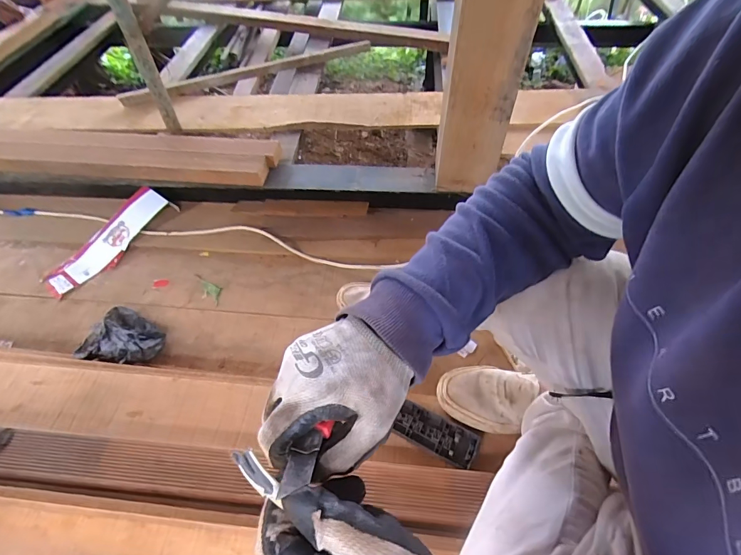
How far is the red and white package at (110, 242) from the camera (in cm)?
104.0
